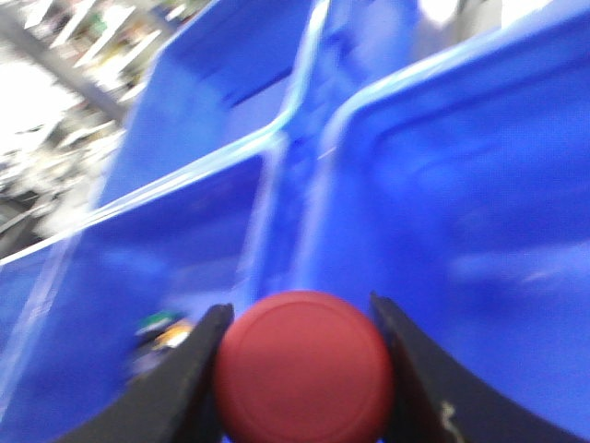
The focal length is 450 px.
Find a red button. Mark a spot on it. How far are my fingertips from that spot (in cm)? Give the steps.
Where the fingertips would meet: pixel (303, 335), depth ≈ 11.7 cm
Red button: pixel (304, 371), depth ≈ 8.6 cm
Forward = object depth − fingertip depth = 8.6 − 11.7 = -3.1 cm
Right of the fingertips ≈ -0.1 cm
Down from the fingertips ≈ -0.2 cm
Total distance = √(forward² + right² + down²) = √((-3.1)² + (-0.1)² + (-0.2)²) = 3.1 cm
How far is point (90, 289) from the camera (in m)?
0.633
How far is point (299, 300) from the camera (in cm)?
9.6
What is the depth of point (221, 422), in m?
0.083
